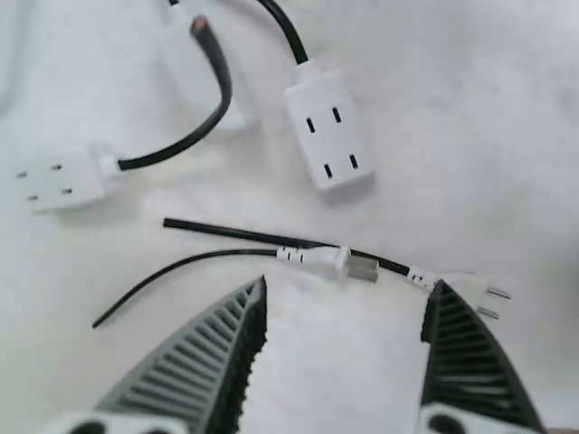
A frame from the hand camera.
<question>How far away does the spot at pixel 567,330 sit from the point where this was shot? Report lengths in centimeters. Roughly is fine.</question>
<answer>22 cm</answer>
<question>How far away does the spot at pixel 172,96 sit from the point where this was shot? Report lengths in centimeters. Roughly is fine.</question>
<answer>20 cm</answer>
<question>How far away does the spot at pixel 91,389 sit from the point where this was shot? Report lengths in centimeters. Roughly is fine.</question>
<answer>27 cm</answer>
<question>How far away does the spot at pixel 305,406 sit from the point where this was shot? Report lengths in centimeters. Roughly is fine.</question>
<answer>26 cm</answer>
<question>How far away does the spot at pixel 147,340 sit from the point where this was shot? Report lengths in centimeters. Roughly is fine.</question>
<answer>25 cm</answer>
